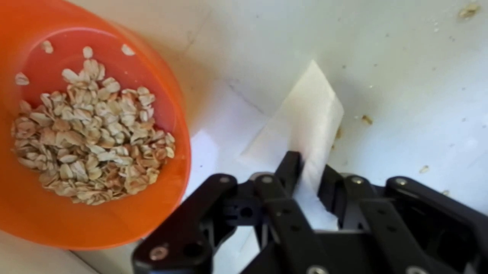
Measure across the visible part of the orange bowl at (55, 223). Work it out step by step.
Real size ~ 13.3 cm
Edge pixels: (95, 16), (95, 249)
Size in pixels = 249 - 16 = 233 px
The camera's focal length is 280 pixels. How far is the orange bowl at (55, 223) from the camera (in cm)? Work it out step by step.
Distance = focal length * real size / size in pixels = 280 * 13.3 / 233 = 16.0 cm
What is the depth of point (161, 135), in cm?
16.9
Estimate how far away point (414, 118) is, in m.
0.167
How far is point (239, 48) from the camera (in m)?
0.146
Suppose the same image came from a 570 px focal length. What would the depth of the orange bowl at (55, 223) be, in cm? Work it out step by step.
Distance = focal length * real size / size in pixels = 570 * 13.3 / 233 = 32.5 cm
